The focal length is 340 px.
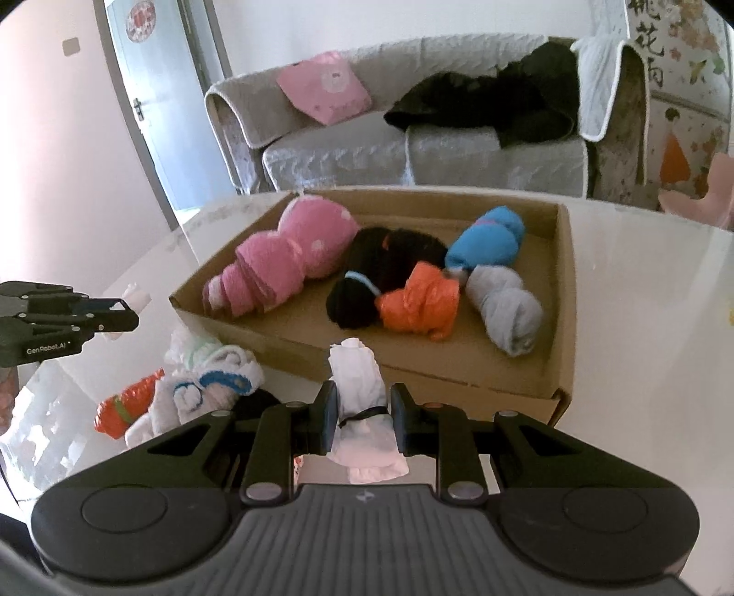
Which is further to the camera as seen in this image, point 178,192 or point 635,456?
point 178,192

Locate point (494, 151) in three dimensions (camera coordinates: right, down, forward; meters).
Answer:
(0.384, -0.475, 0.878)

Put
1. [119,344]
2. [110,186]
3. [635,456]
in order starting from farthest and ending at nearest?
[110,186], [119,344], [635,456]

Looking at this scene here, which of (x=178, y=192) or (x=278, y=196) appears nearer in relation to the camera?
(x=278, y=196)

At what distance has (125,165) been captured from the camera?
1129 mm

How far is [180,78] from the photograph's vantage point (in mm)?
1500

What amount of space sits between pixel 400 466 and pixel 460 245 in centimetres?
18.5

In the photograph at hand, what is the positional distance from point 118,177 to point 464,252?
1.540m

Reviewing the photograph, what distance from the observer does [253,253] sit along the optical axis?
0.271 metres

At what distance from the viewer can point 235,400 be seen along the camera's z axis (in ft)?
0.681

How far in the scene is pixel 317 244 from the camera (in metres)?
0.288

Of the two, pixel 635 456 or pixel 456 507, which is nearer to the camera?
pixel 456 507

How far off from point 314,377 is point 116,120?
157.9cm

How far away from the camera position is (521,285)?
0.706ft

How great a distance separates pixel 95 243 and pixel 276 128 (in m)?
0.921

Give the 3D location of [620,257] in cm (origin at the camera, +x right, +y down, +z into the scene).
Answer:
(26.3, -5.7, 27.6)

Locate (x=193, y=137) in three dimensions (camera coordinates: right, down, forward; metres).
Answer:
(-1.106, -1.129, 1.790)

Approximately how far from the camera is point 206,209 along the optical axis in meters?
0.605

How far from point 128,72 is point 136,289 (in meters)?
2.539

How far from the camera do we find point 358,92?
1315 millimetres

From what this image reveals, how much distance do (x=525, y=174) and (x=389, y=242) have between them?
2.786 ft

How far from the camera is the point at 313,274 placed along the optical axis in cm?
30.1

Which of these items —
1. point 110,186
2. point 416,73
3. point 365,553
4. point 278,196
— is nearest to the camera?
point 365,553
